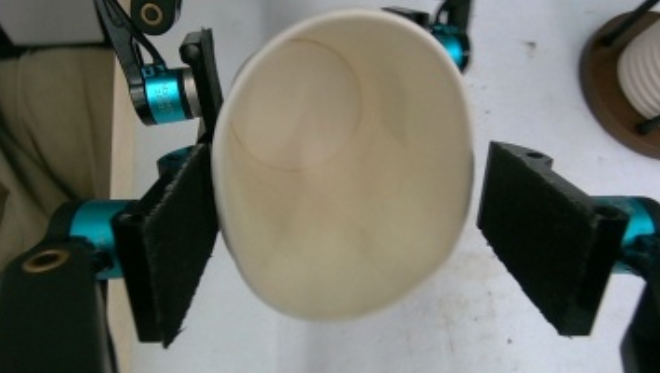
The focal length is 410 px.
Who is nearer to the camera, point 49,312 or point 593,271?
Point 49,312

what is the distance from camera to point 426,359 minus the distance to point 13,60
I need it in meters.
-0.124 m

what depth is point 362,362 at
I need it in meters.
0.209 m

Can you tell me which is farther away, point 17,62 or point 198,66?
Point 17,62

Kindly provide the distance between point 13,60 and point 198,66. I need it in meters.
0.334 m

